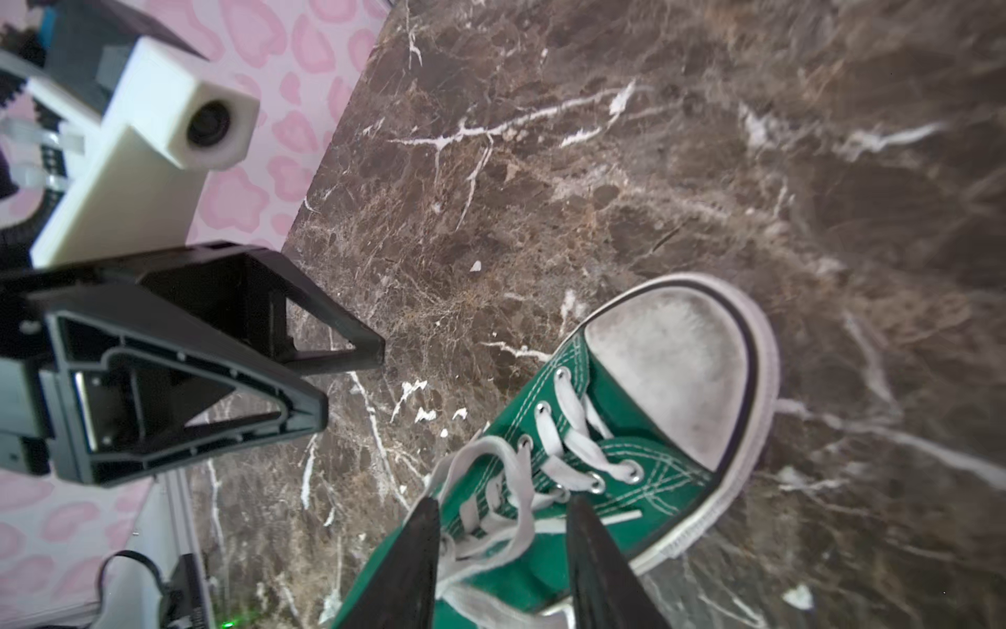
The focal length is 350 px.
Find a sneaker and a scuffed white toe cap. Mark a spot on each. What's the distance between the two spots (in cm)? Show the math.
Sneaker: at (637, 424), depth ≈ 14.1 cm
Scuffed white toe cap: at (665, 342), depth ≈ 14.0 cm
Offset across the image ≈ 3.3 cm
Depth offset = 14.1 − 14.0 = 0.1 cm
Distance = √(offset across the image² + depth offset²) = √(3.3² + 0.1²) = 3.3 cm
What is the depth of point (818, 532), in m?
0.13
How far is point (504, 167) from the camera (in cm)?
28.0
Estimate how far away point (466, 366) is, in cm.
25.0
